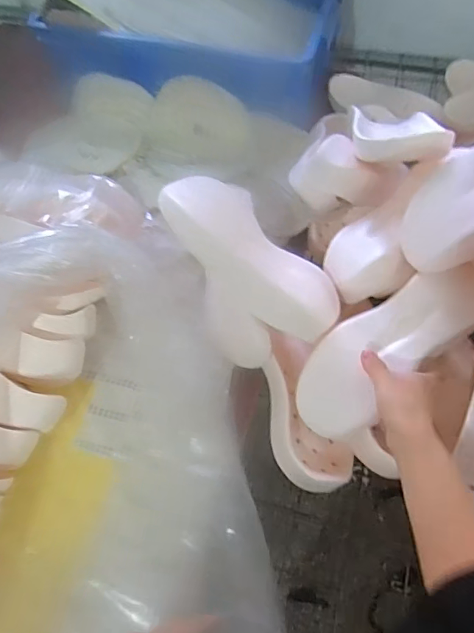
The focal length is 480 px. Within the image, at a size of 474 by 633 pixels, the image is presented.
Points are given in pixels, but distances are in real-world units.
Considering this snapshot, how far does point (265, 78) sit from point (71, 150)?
35.4 cm

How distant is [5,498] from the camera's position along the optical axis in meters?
0.560

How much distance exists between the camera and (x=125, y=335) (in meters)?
0.594

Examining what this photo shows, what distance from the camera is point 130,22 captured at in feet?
2.720

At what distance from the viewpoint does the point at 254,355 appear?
0.601 m

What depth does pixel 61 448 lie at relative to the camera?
0.600m

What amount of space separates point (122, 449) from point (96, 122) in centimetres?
57.9

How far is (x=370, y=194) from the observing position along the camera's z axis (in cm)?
66.9

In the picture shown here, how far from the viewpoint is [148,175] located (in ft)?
2.668

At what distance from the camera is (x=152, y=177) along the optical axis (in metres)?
0.809

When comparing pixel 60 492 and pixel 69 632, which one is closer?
pixel 69 632

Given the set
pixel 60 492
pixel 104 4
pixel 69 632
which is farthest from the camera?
pixel 104 4

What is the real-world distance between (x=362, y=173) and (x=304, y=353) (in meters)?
0.263

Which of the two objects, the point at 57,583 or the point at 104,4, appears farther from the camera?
the point at 104,4

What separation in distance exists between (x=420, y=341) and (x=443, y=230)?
128 mm

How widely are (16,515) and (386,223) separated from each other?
1.842 feet

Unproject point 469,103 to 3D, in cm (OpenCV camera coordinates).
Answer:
(41.8, -38.2, 86.6)

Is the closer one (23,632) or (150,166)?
(23,632)

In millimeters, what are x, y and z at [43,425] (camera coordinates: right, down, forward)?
(-233, 131, 581)

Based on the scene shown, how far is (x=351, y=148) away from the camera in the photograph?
0.655m

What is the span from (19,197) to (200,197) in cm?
29.0

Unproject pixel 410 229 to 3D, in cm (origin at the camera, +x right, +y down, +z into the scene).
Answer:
(20.5, -10.2, 56.6)

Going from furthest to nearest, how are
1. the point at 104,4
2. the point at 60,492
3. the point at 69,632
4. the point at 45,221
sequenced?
1. the point at 104,4
2. the point at 45,221
3. the point at 60,492
4. the point at 69,632
